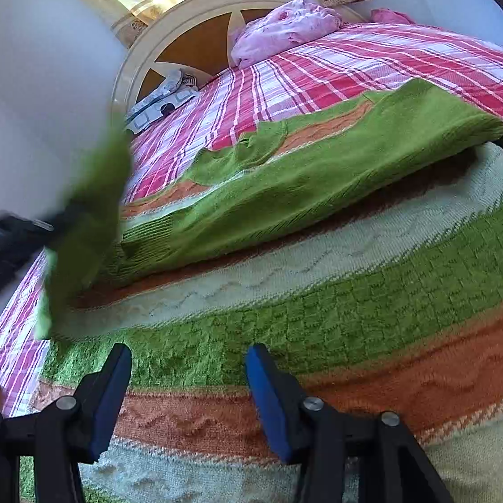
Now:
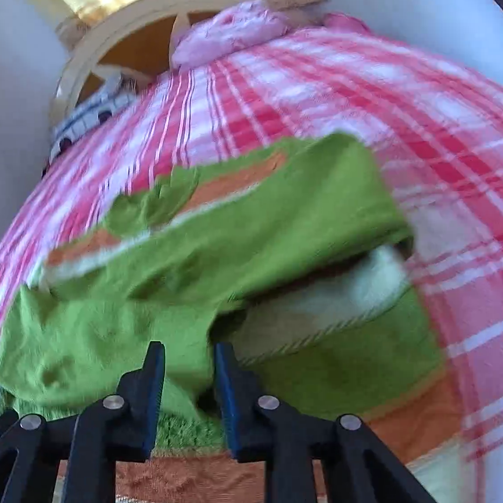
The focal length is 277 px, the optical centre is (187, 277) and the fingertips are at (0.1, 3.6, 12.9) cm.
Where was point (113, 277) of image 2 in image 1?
[205, 212]
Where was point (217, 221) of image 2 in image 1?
[317, 152]
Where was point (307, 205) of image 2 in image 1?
[404, 129]
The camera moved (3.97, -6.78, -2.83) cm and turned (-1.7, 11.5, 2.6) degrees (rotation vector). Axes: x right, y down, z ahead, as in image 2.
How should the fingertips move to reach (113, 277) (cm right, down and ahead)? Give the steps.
Same point in image 1: (205, 212)
Lens distortion: small
Without the rotation = (205, 212) rotated by (1.7, -11.5, -2.6) degrees = (146, 203)
Shift in y = 203 - 277 = -74 px
Pixels from centre = 203 - 277 = -74 px
Depth = (focal length × move down - pixels from centre × move ahead) / shift = (277 × (-6.78) - (-74) × (-2.83)) / (-74) = (-1878.06 - 209.42) / (-74) = -2087.48 / (-74) = 28.2 cm
Right of the camera ≈ -7.7 cm
Down from the camera ≈ 0.0 cm
From the fingertips = (right, down, depth) - fingertips = (-7.7, 0.0, 28.2) - (0.1, 3.6, 12.9) = (-7.8, -3.6, 15.3) cm
Is that point where the fingertips would close? no
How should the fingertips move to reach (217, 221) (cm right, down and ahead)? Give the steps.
Same point in image 1: (317, 152)
Lens distortion: too large to triangulate
Depth ≈ 23.8 cm
Right of the camera = (x - centre x) × depth / focal length = (217 - 187) × 23.8 / 277 = 2.6 cm
Down from the camera = (y - centre y) × depth / focal length = (221 - 277) × 23.8 / 277 = -4.8 cm
From the fingertips = (right, down, depth) - fingertips = (2.6, -4.8, 23.8) - (0.1, 3.6, 12.9) = (2.5, -8.4, 10.9) cm
Is that point where the fingertips would close? no
